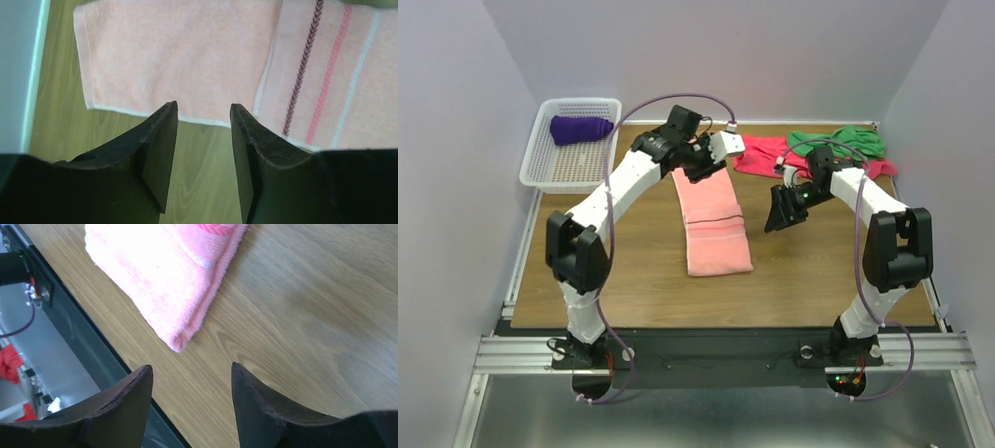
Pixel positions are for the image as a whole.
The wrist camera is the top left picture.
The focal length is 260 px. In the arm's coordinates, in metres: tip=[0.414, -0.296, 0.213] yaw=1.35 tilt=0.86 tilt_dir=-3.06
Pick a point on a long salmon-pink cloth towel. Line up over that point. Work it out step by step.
Long salmon-pink cloth towel: at (199, 61)
Going straight down, the gripper lands at: (258, 80)
Gap right in the picture ≈ -0.079 m
Gap up in the picture ≈ 0.023 m
Picture right, in the arm's axes = (cos(yaw), sin(yaw)) = (cos(1.35), sin(1.35)) = (0.219, 0.976)
Picture up, in the arm's axes = (-sin(yaw), cos(yaw)) = (-0.976, 0.219)
Move = gap right * picture right + gap up * picture up = -0.079 * (0.219, 0.976) + 0.023 * (-0.976, 0.219) = (-0.040, -0.072) m
New position = tip + move = (0.414, -0.296) + (-0.040, -0.072) = (0.374, -0.368) m
Length of the move = sqrt((-0.040)^2 + (-0.072)^2) = 0.082 m
Lined up to begin with (within 0.02 m)? 0.082 >= 0.02, so no
